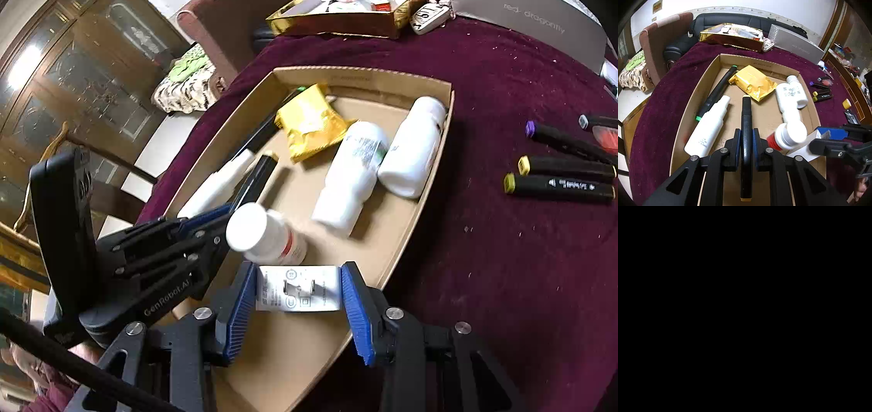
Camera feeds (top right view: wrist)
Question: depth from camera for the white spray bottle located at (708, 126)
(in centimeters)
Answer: 10.8 cm

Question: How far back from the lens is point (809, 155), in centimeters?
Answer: 8.3 cm

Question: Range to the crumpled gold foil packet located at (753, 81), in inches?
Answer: 6.6 in

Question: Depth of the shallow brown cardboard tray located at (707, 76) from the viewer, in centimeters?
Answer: 15.4 cm

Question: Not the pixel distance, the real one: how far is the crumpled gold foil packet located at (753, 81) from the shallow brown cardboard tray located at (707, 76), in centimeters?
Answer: 8.2 cm

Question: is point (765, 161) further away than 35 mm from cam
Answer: Yes

